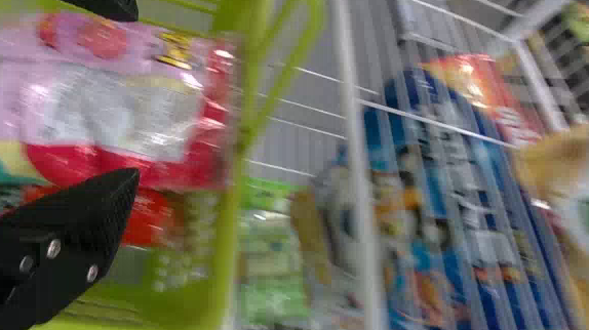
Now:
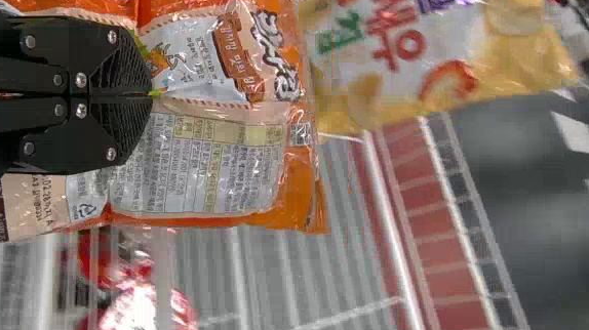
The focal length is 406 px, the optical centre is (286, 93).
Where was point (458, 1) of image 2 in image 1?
out of view
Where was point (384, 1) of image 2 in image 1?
out of view
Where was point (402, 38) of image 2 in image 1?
out of view
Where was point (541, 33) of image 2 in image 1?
out of view
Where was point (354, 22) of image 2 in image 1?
out of view
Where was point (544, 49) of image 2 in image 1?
out of view
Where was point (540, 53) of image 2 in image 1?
out of view
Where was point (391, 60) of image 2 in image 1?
out of view
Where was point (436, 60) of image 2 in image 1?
out of view
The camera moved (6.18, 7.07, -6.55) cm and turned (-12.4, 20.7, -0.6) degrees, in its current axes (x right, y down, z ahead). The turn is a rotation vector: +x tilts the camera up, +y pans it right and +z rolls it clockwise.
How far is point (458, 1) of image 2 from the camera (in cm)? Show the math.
In image 1: out of view, so can't triangulate
Estimated depth ≈ 36.0 cm
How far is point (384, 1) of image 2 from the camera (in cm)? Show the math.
In image 1: out of view, so can't triangulate
Estimated depth ≈ 39.0 cm
